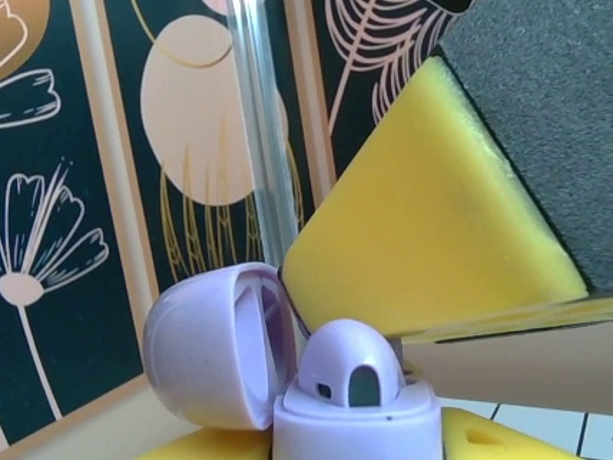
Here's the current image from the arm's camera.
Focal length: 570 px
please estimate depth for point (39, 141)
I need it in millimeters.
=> 567 millimeters.
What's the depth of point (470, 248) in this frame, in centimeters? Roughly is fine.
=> 7 centimeters.
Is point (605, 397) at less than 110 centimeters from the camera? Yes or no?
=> Yes.
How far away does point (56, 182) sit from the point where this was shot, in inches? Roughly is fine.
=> 23 inches.
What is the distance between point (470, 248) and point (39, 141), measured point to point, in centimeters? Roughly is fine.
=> 58 centimeters.
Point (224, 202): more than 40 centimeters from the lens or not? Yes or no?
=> Yes.
